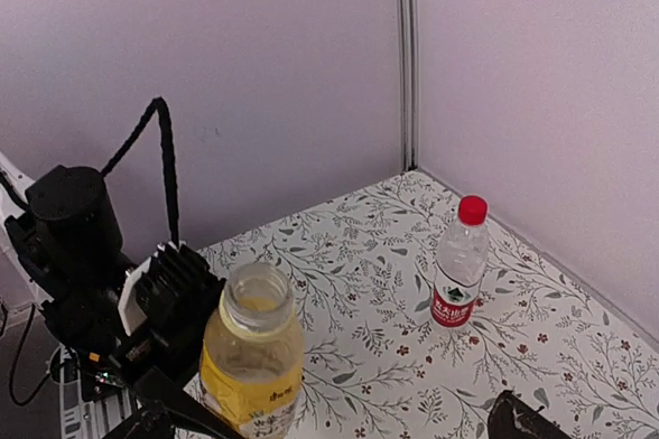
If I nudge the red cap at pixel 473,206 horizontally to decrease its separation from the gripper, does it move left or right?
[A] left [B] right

A

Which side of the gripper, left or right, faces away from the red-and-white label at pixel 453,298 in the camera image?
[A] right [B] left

B

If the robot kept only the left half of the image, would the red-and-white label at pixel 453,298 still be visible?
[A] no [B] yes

A

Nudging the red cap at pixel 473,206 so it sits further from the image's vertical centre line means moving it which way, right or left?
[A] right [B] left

A

